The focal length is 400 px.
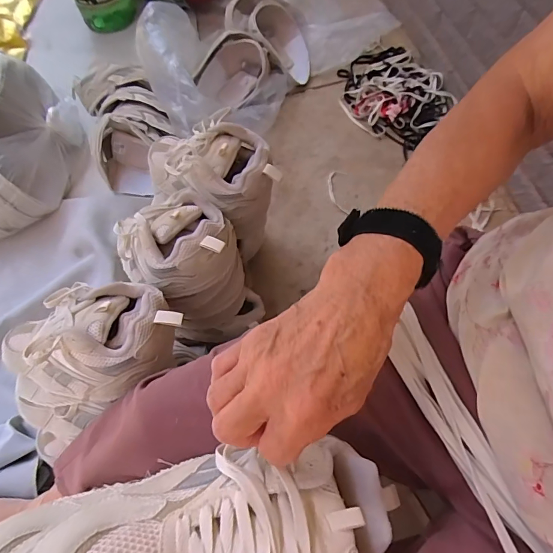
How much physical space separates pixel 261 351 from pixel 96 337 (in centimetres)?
26.7

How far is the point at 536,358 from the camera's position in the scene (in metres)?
0.254

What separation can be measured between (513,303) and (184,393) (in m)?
0.258

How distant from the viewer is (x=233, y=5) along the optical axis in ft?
3.730

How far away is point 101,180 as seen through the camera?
37.34 inches

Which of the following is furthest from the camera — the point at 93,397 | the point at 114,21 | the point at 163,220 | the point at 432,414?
the point at 114,21

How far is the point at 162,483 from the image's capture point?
281mm

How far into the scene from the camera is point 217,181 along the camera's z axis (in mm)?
557

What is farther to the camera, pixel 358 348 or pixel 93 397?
pixel 93 397

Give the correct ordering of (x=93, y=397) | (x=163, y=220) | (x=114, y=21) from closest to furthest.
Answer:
(x=93, y=397) < (x=163, y=220) < (x=114, y=21)

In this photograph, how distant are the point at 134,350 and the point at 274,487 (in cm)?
24.0

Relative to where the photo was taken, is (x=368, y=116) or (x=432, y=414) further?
(x=368, y=116)

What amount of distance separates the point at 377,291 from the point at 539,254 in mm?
133

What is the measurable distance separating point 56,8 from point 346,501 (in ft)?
5.442

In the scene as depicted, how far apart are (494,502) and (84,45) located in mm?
1507

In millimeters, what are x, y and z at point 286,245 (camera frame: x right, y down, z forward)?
(21, -67, 859)

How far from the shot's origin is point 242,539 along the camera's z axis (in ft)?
0.788

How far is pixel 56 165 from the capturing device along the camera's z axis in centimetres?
91.7

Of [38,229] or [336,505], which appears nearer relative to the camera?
[336,505]

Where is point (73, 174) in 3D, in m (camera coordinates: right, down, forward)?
(-0.475, -0.239, 0.946)

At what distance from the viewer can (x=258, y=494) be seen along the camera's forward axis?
0.822 ft

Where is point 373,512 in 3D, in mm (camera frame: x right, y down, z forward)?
(71, 173, 296)

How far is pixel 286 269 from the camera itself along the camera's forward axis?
0.807m
